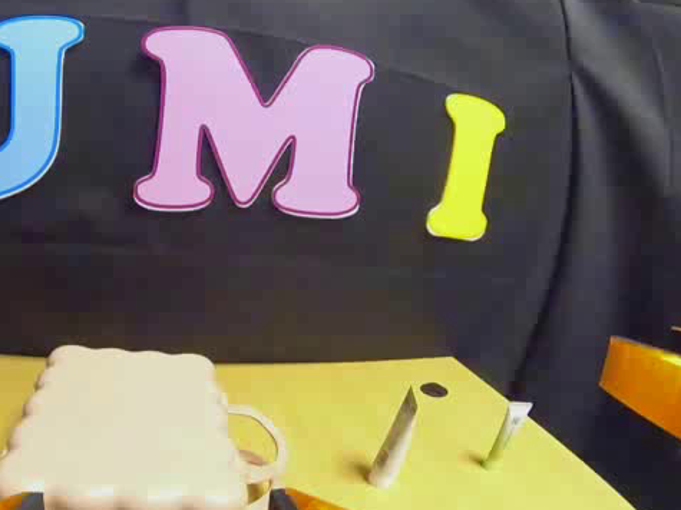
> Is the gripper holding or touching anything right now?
Can't tell, its fingers are mostly out of frame
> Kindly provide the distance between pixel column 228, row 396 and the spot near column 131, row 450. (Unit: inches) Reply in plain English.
The direct distance between pixel column 228, row 396 and the spot near column 131, row 450 works out to 14.8 in.
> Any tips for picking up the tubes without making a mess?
Grip lightly, don't squeeze
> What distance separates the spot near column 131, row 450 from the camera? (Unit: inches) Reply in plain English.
The spot near column 131, row 450 sits 12.3 in from the camera.
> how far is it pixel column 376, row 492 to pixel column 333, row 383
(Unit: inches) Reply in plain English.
From pixel column 376, row 492 to pixel column 333, row 383 it is 11.6 in.
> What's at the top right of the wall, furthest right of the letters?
A yellow letter I
